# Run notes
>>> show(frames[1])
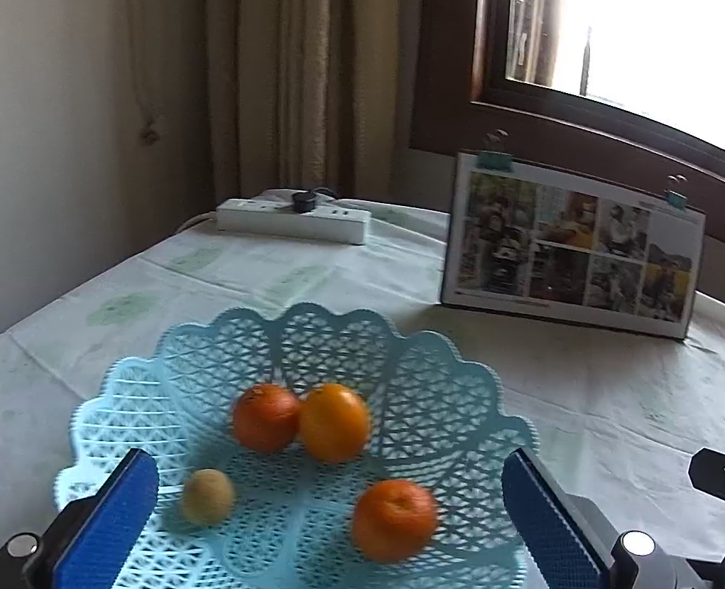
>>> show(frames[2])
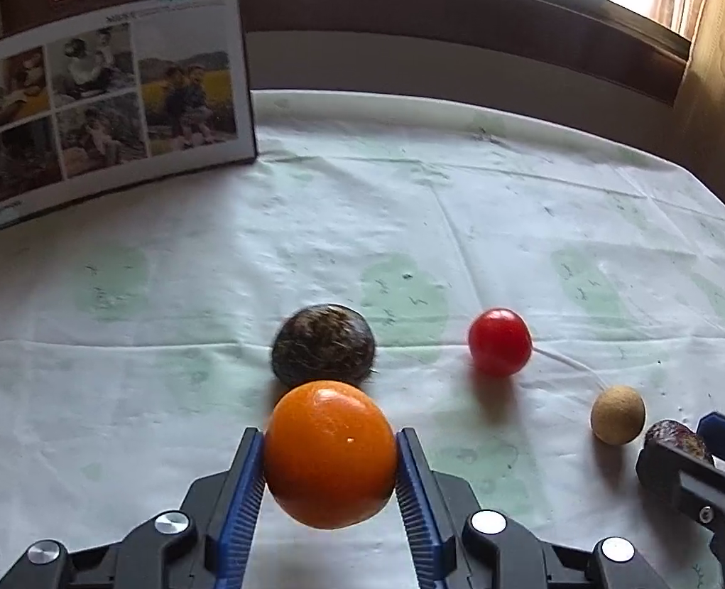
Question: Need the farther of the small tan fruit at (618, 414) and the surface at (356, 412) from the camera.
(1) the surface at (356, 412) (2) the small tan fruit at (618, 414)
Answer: (2)

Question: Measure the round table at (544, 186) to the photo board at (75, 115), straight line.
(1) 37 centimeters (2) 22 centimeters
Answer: (1)

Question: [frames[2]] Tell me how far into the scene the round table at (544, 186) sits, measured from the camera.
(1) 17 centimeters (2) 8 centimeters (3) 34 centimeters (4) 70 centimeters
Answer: (3)

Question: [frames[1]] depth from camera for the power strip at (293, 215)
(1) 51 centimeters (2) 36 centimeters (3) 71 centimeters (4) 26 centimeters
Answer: (1)

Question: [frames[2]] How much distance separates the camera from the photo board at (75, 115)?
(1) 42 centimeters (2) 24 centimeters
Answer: (2)

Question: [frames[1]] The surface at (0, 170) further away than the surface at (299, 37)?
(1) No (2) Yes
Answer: (1)

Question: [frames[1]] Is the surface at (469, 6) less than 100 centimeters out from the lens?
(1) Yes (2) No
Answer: (1)

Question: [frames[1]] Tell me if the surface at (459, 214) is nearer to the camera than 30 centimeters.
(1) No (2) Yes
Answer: (1)

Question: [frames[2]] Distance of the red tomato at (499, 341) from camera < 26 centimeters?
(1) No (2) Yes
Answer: (2)

